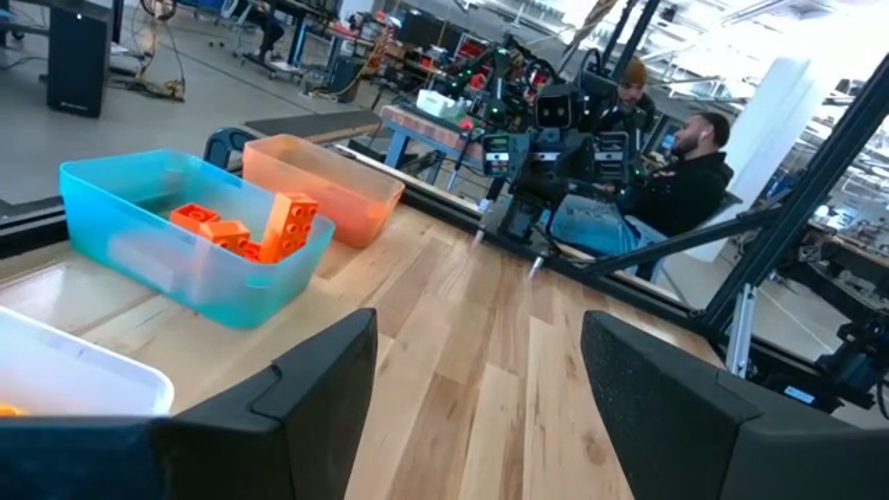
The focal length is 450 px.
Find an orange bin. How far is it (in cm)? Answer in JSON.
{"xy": [272, 164], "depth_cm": 52.5}
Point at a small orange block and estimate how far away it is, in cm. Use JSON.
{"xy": [227, 234], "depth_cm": 34.2}
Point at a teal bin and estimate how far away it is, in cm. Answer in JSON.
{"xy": [186, 181], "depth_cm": 44.6}
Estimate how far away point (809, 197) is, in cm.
65.0
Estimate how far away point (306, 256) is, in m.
0.379
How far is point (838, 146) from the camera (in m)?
0.623
